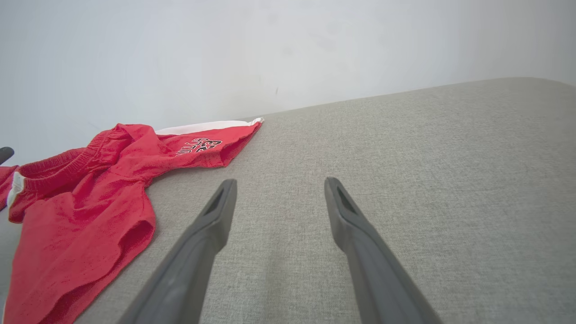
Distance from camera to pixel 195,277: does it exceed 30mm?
yes
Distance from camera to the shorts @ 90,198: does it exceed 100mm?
yes
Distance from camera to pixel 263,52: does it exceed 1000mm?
no
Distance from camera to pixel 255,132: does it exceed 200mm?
yes
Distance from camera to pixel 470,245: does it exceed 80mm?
yes
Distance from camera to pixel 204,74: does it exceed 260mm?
yes
